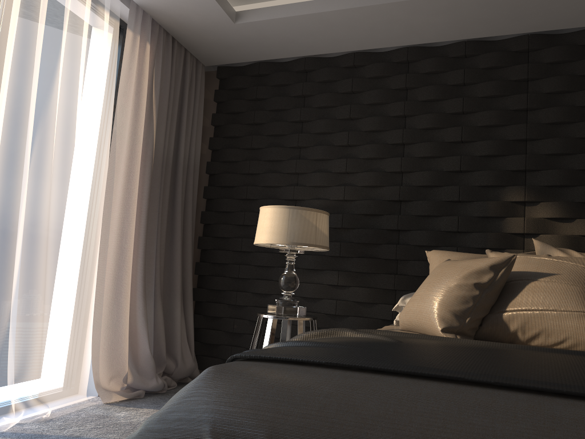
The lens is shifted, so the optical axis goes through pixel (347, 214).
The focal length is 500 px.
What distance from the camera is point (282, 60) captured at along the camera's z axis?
4.00 m

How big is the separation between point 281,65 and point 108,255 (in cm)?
190

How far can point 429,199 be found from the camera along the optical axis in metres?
3.35

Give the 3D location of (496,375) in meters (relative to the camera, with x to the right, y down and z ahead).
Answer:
(0.37, 0.40, 1.26)

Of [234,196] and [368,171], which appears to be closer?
[368,171]

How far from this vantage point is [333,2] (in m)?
3.16

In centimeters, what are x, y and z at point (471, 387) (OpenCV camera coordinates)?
(30, 42, 123)

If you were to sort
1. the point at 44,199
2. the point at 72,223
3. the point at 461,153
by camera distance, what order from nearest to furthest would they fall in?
the point at 44,199 → the point at 72,223 → the point at 461,153

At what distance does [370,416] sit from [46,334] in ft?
7.56

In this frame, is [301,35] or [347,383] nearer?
[347,383]

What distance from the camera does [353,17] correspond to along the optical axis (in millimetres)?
3213

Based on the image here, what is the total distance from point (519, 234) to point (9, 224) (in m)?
2.78

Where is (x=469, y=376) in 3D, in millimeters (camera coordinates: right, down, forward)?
(304, 405, 1254)

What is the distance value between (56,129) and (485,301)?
7.81 feet

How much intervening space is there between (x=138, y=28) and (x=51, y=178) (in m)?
1.19

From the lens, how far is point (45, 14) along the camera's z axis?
2541 mm

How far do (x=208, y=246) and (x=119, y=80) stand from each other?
1.34 m

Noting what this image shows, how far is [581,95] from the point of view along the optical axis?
122 inches

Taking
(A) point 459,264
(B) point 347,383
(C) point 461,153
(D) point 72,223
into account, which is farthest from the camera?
(C) point 461,153

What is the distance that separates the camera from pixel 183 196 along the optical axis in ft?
12.6

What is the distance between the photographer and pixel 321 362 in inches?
55.0

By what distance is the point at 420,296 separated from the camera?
223 cm

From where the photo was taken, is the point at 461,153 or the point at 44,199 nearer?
the point at 44,199
